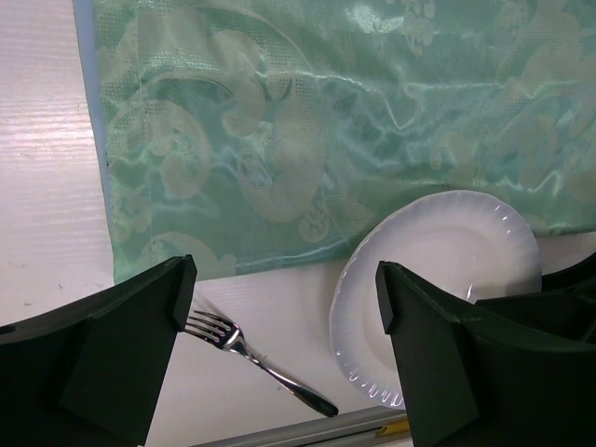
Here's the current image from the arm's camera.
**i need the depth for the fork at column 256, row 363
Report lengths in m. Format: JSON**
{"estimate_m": 0.330}

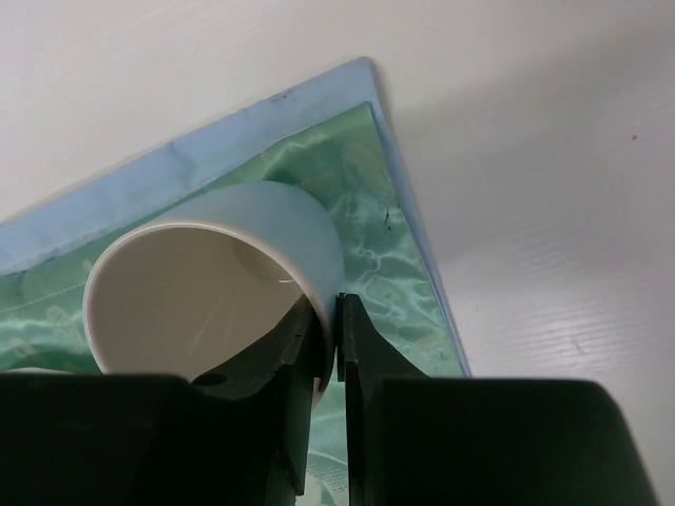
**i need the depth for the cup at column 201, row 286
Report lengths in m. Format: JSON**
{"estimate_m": 0.182}

